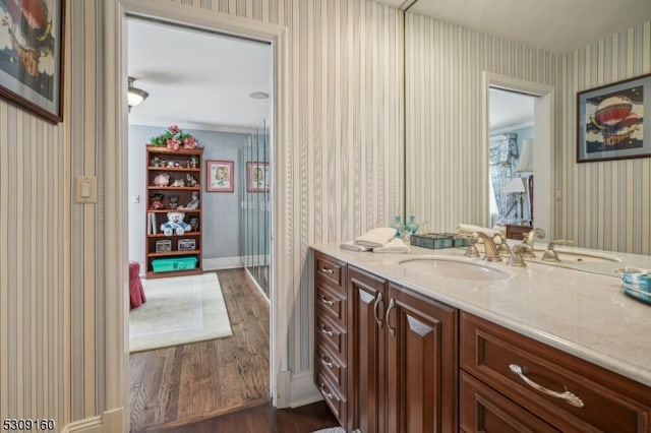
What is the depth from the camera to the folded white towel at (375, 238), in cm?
164.9
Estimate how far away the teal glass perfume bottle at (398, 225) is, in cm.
201.8
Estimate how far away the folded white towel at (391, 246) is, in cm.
159.0
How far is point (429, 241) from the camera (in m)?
1.76
